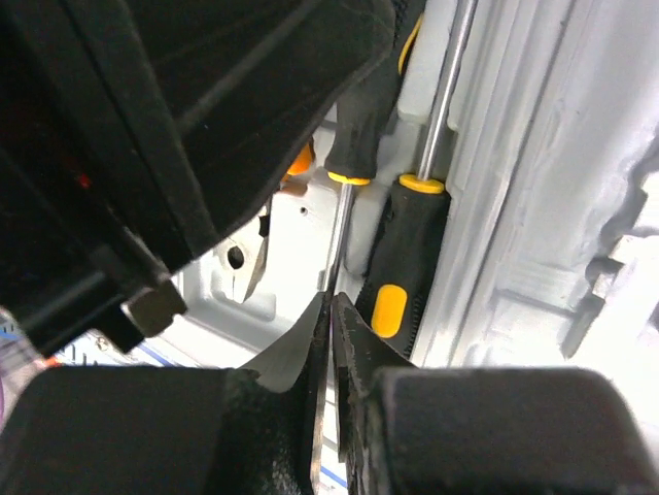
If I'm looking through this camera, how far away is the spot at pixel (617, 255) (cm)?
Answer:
About 11.8 centimeters.
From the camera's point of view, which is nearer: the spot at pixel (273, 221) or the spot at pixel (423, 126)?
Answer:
The spot at pixel (423, 126).
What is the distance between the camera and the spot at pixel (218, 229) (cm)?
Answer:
About 7.0 centimeters.
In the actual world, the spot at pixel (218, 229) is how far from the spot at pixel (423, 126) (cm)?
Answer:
About 8.0 centimeters.
